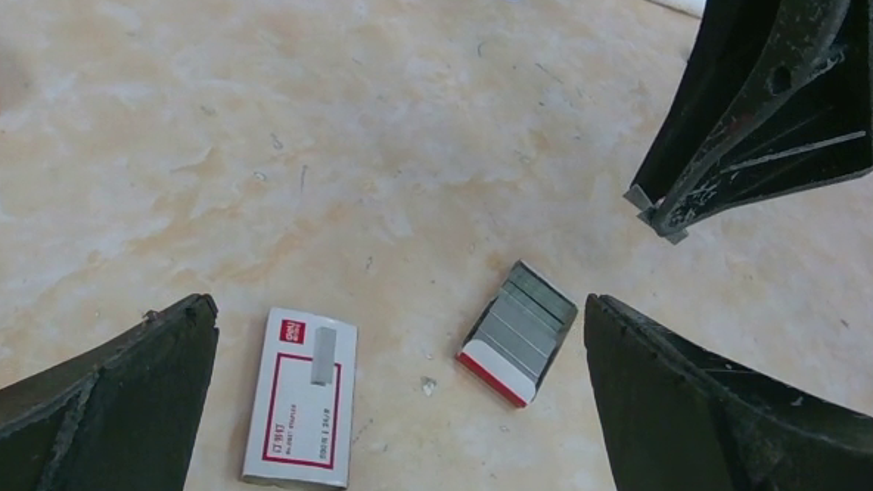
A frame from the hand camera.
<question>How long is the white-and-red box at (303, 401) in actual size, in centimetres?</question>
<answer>6.8</answer>
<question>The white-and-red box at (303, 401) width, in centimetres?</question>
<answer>3.7</answer>
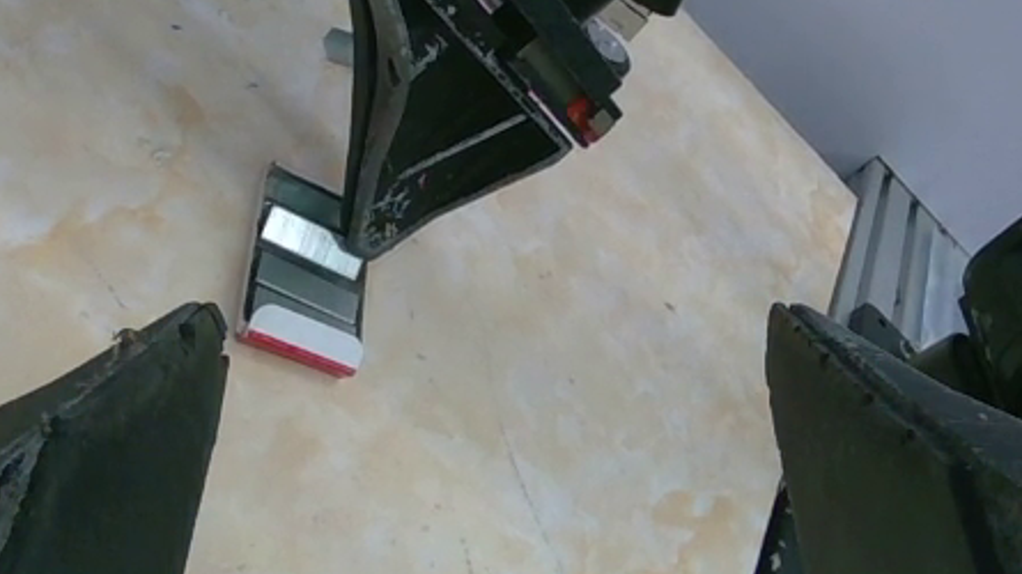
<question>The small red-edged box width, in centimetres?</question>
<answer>3.9</answer>
